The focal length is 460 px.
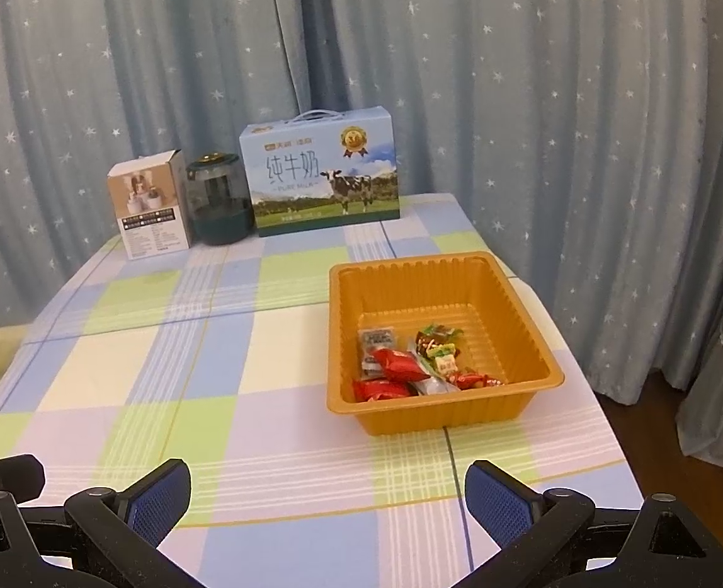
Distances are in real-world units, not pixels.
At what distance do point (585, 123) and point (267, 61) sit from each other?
78.5cm

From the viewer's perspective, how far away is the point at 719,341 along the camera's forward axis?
1120mm

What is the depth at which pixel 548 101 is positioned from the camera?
1.024 metres

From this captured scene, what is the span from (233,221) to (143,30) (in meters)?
0.509

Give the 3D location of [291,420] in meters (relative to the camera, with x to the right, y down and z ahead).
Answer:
(-0.072, 0.131, 0.476)

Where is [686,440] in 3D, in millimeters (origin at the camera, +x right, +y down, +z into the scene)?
(1075, 432, 1223)

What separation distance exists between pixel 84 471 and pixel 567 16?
1.270m

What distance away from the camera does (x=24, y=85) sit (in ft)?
2.833

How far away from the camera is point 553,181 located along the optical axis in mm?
1141

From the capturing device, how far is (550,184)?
1145 mm

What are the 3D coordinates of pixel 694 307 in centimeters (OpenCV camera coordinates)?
(109.1, 0.5, 126.7)

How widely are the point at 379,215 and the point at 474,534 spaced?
2.165 ft

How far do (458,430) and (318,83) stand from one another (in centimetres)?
82.3

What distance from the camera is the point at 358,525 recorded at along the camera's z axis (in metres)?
0.360

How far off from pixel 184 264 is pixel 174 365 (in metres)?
0.311

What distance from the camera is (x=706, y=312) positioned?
1233 mm

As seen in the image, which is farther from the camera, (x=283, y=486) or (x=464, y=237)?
(x=464, y=237)

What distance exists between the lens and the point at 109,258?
3.005 feet

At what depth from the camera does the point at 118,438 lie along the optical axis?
46.5 centimetres

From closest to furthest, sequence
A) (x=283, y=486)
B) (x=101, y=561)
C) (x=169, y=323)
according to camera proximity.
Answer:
(x=101, y=561) → (x=283, y=486) → (x=169, y=323)

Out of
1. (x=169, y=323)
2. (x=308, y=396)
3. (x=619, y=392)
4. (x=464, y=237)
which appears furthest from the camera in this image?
(x=619, y=392)

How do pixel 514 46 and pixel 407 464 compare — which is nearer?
pixel 407 464

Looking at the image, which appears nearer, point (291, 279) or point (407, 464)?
point (407, 464)
